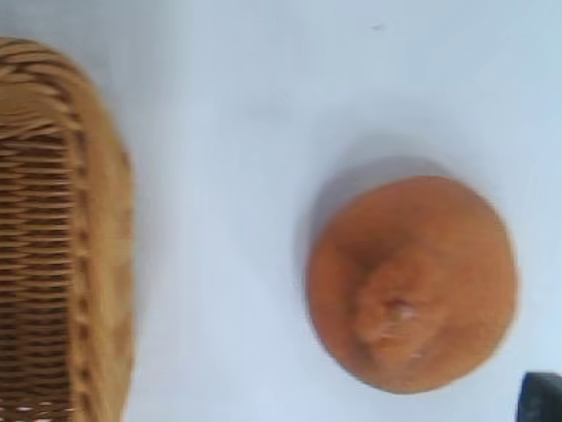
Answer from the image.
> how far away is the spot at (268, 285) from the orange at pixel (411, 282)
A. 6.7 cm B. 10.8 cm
A. 6.7 cm
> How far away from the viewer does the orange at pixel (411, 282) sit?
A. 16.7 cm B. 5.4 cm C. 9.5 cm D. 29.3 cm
D. 29.3 cm
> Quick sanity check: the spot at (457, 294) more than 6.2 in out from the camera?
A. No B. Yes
B. Yes
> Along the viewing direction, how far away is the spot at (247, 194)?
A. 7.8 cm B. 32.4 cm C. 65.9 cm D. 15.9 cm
B. 32.4 cm
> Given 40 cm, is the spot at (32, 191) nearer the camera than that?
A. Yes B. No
A. Yes
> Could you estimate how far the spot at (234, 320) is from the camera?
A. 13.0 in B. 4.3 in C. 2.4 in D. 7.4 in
A. 13.0 in
